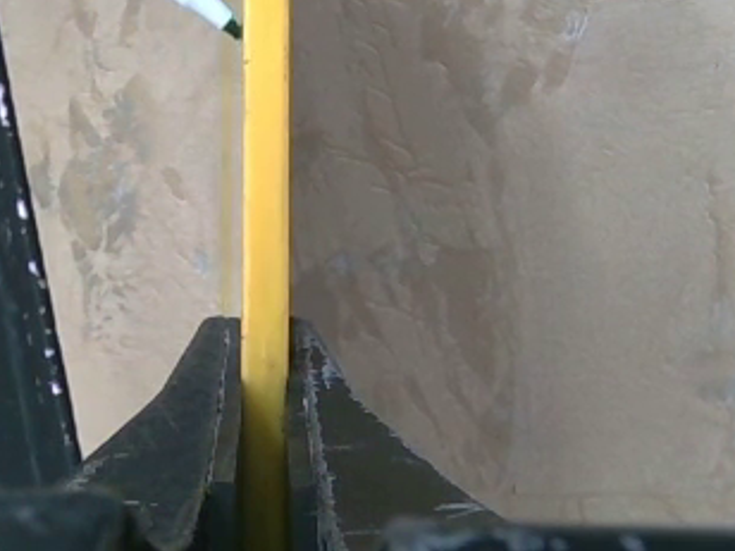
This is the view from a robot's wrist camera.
Compute the norm of the vector from pixel x=335, y=249 to pixel x=266, y=411.
[1] 8 inches
[2] 12 inches
[3] 19 inches
[1]
Which is nearer to the camera, would you say: pixel x=266, y=411 or pixel x=521, y=101?
[1] pixel x=521, y=101
[2] pixel x=266, y=411
[2]
Say the depth of pixel x=387, y=444.
[1] 5 inches
[2] 4 inches
[3] 3 inches
[2]
Please report the distance between the lens and pixel x=170, y=182.
[1] 13 inches
[2] 27 inches
[3] 116 inches
[4] 56 inches
[1]
